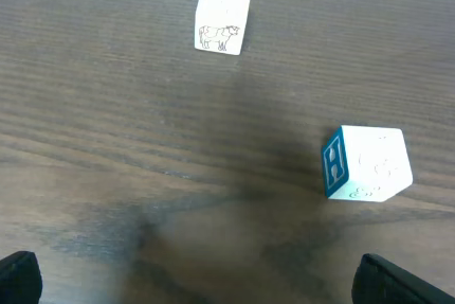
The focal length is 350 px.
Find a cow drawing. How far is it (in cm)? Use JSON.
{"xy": [211, 34], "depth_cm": 21.4}
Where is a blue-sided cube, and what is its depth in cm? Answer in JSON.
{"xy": [333, 154], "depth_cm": 17.9}
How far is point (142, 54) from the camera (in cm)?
22.6
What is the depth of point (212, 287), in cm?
16.9
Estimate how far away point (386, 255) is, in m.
0.18
